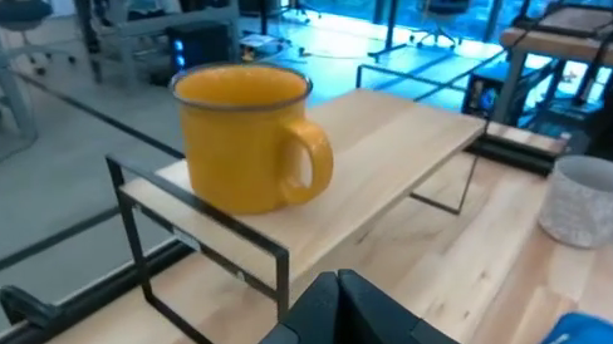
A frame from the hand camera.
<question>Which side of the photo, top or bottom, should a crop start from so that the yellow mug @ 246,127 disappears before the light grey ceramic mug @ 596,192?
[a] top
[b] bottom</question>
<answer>[a] top</answer>
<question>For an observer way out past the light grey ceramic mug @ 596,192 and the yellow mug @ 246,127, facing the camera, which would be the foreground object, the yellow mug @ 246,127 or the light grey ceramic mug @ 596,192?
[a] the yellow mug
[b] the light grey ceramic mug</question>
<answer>[b] the light grey ceramic mug</answer>
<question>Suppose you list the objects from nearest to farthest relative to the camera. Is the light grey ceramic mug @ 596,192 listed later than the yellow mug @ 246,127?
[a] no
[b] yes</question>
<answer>[b] yes</answer>
